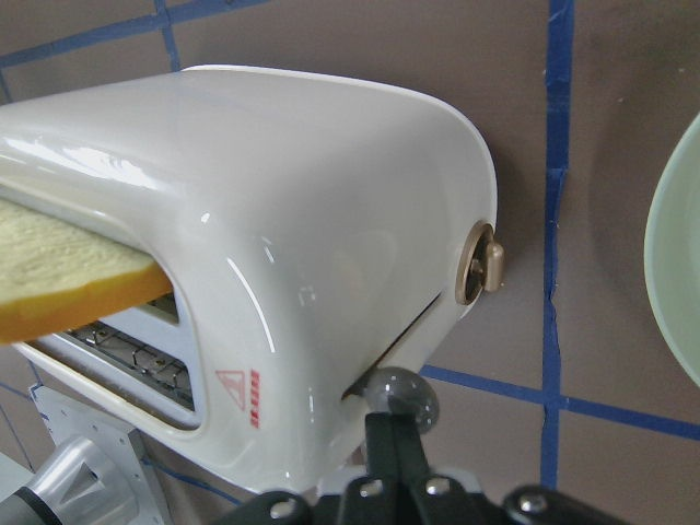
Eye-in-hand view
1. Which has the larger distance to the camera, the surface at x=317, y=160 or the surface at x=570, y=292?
surface at x=570, y=292
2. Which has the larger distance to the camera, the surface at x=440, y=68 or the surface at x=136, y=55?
surface at x=136, y=55
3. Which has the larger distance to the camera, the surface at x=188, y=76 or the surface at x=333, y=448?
surface at x=188, y=76
